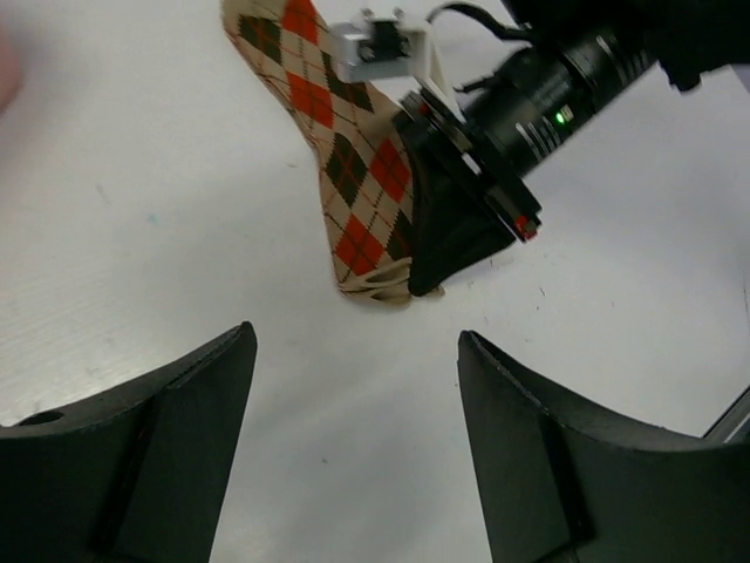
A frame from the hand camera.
viewer distance to the partly argyle sock @ x=283, y=38 ... 35.6cm
the partly argyle sock @ x=283, y=38 lateral displacement ... left: 6.9cm
